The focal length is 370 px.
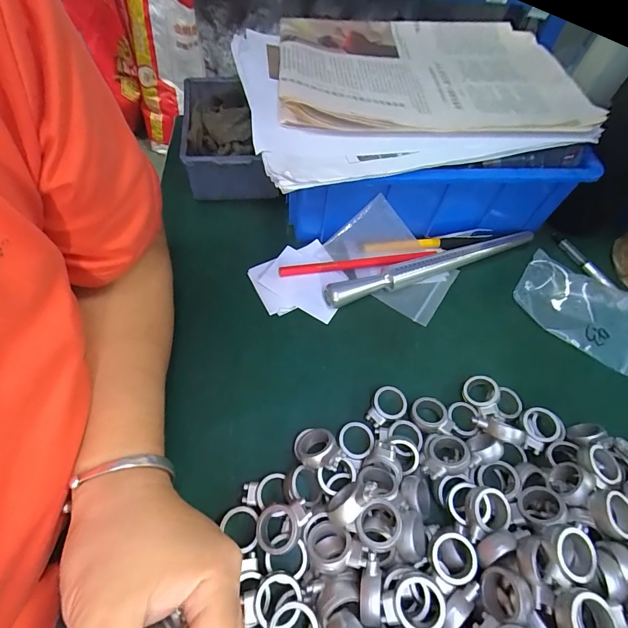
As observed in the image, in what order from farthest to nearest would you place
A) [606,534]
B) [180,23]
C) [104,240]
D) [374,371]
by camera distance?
[180,23] → [374,371] → [606,534] → [104,240]

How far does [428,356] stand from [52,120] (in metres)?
0.284

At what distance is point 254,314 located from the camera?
12.78 inches

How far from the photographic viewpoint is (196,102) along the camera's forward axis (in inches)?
16.77

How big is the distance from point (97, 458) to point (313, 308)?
0.646ft

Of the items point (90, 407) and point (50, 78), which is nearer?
point (50, 78)

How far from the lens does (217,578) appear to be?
157 millimetres

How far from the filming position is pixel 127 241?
0.201m

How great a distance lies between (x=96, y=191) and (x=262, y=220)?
22.6cm

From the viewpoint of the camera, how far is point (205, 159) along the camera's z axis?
1.145 feet

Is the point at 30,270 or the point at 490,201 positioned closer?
the point at 30,270

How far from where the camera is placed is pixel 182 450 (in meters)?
0.251

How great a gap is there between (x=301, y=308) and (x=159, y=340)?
125mm

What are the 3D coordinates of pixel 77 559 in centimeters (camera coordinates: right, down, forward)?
(-9.8, 10.2, 15.2)

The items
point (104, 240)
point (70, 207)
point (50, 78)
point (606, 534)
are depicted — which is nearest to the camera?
point (50, 78)

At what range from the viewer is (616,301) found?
344 mm

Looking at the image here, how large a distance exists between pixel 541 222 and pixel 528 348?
0.483ft

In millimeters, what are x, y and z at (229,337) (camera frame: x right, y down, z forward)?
(-71, 20, 310)

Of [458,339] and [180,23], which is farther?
[180,23]

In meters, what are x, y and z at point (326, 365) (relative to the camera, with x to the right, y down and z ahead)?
(0.010, 0.042, 0.300)

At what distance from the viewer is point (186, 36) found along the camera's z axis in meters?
1.751

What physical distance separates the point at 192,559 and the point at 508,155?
36.4 centimetres

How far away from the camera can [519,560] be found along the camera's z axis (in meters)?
0.203
